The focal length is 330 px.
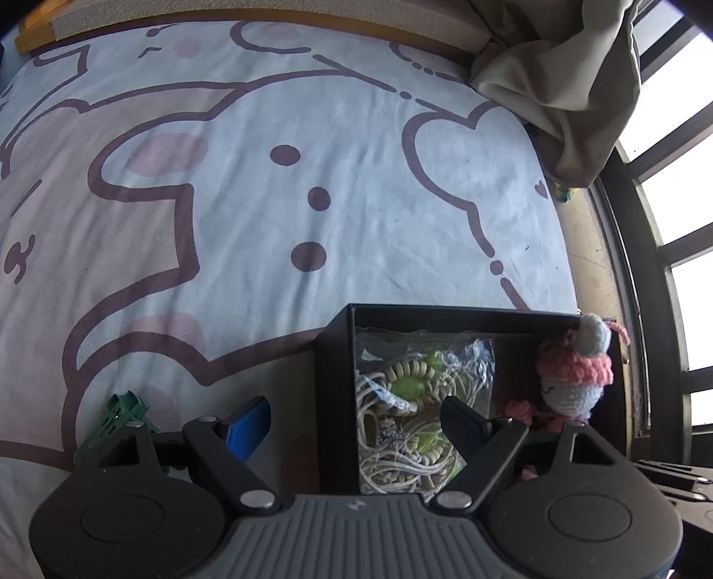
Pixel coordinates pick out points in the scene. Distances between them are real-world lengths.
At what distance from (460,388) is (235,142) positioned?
0.221m

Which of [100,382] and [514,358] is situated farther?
[514,358]

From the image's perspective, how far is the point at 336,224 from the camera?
0.222 m

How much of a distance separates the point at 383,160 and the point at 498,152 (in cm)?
14.1

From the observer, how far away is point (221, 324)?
177mm

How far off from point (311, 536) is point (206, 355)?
0.460 feet

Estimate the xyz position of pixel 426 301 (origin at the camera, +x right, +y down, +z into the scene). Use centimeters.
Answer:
(4.7, -1.6, 22.8)

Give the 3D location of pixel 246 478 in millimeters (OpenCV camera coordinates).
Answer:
(-25, 34, 67)

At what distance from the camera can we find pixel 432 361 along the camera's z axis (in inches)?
6.63

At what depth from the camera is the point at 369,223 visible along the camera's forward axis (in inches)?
9.13

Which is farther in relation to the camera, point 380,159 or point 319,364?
point 380,159

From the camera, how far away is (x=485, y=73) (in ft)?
0.957

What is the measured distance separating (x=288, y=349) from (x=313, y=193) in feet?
0.365

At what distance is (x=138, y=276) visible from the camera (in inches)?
6.46

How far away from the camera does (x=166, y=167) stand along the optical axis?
18.4 centimetres

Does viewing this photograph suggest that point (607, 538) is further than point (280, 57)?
No

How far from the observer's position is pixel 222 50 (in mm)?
223
